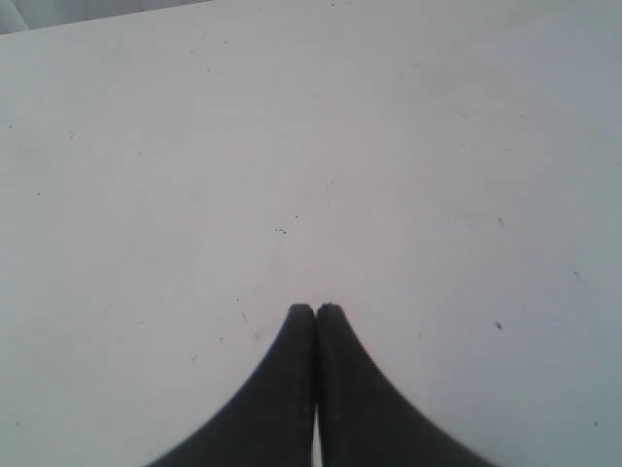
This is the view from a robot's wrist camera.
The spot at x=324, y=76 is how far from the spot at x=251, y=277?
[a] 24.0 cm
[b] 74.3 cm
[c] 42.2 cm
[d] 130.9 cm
[a] 24.0 cm
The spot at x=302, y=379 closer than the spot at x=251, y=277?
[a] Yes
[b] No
[a] Yes
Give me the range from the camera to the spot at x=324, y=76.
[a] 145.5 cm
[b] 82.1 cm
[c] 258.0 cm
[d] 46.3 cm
[d] 46.3 cm
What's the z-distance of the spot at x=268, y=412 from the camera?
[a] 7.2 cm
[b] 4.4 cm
[a] 7.2 cm
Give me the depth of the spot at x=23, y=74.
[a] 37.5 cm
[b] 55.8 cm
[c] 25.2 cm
[b] 55.8 cm
